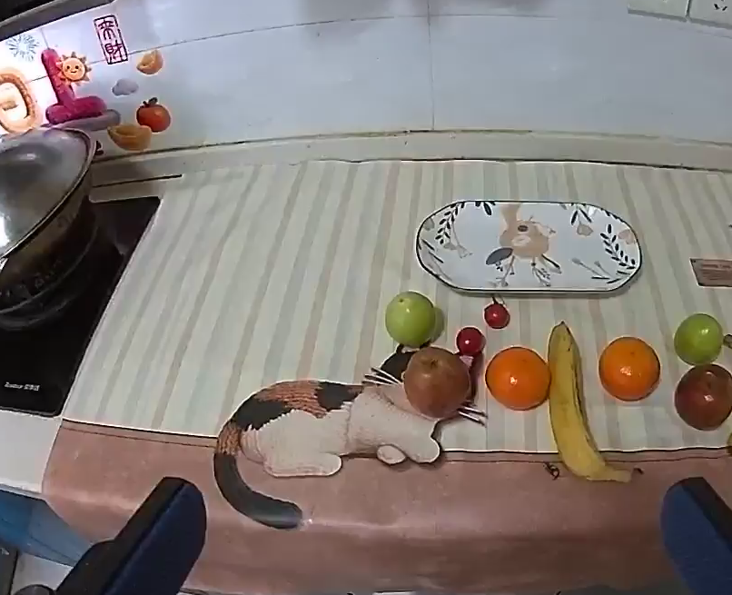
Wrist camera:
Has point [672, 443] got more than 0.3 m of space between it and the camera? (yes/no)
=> yes
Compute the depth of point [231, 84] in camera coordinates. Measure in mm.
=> ~789 mm
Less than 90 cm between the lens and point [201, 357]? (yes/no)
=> yes
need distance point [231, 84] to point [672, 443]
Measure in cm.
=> ~76.0 cm
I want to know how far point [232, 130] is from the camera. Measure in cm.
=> ~85.3 cm
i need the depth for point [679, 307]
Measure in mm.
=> ~596 mm
